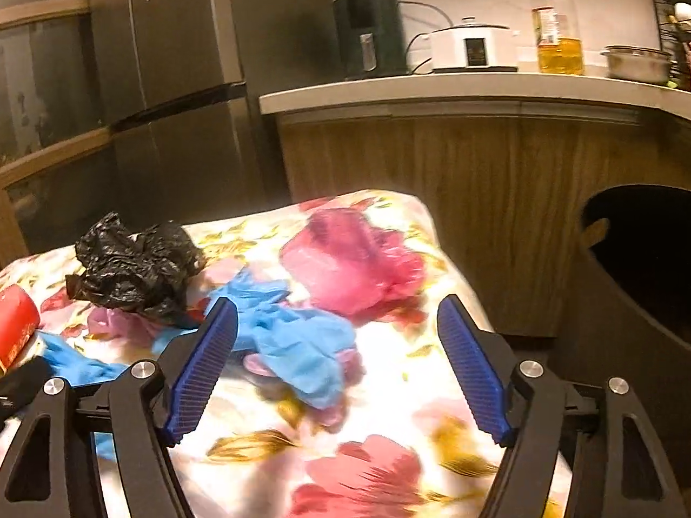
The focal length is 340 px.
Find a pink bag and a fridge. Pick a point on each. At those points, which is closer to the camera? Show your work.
Pink bag: at (353, 266), depth ≈ 24.3 cm
Fridge: at (212, 15), depth ≈ 67.0 cm
Compare the depths: 24.3 < 67.0
Answer: pink bag
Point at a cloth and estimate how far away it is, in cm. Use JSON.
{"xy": [299, 344], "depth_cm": 15.9}
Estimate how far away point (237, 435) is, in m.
0.148
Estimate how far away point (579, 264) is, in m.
0.147
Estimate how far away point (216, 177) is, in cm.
88.3
